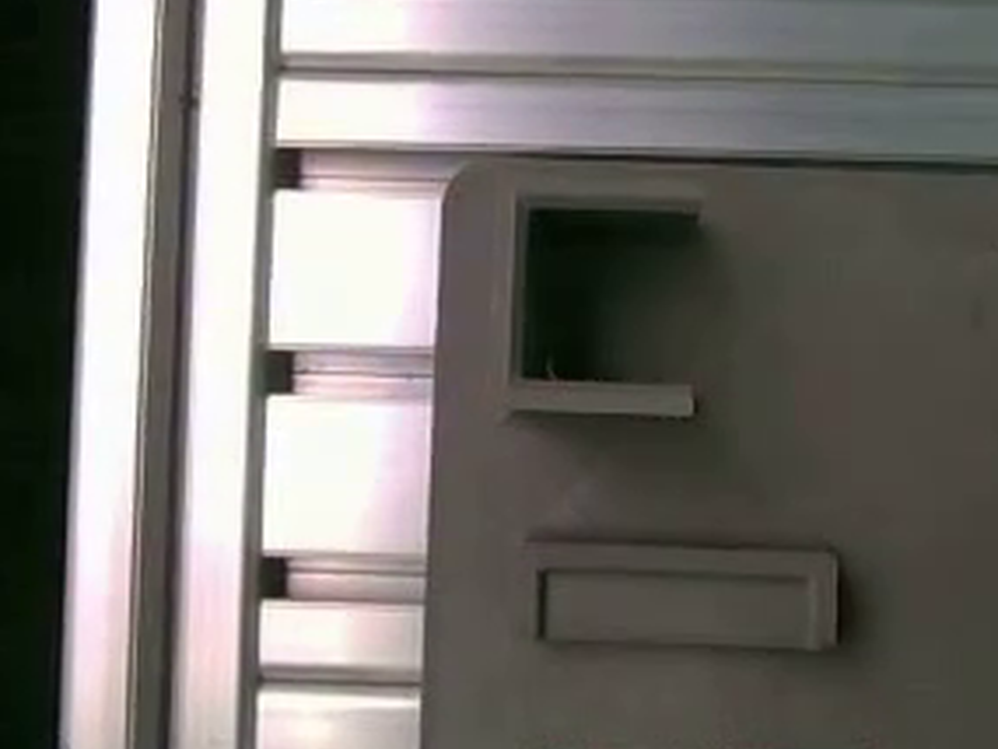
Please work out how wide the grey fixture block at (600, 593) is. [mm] The grey fixture block at (600, 593): about 18 millimetres.
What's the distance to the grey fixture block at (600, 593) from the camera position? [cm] 25.1 centimetres from the camera.
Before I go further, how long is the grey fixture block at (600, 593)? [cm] About 5.4 centimetres, I think.
